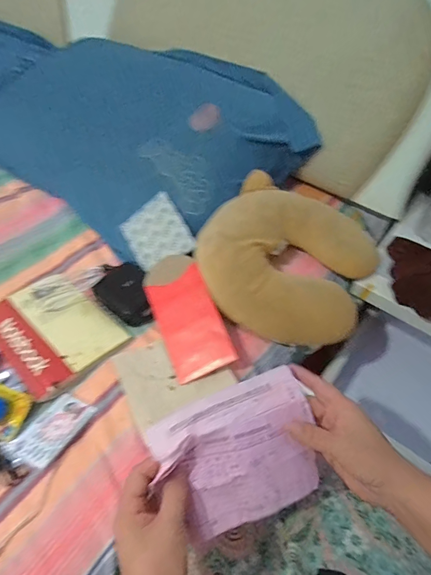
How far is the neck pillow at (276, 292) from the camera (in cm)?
59.1
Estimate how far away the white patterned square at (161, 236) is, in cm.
60.4
